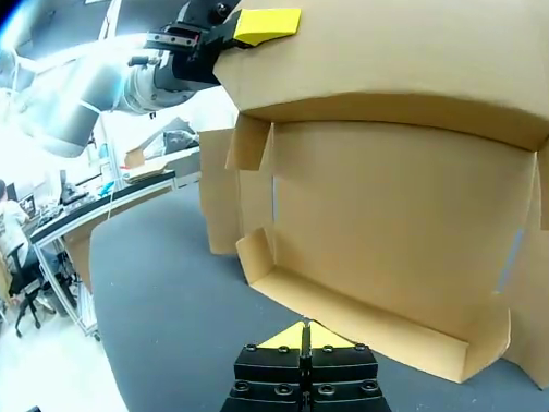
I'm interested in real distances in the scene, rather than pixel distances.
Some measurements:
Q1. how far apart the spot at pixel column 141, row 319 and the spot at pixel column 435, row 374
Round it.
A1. Roughly 24 centimeters

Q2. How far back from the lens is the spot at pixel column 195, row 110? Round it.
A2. Roughly 301 centimeters

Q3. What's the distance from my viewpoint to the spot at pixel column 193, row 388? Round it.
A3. Roughly 10 centimeters

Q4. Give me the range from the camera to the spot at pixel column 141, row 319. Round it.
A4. Roughly 16 centimeters

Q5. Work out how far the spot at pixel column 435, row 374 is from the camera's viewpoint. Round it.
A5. Roughly 9 centimeters

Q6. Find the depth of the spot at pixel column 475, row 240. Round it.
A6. Roughly 9 centimeters

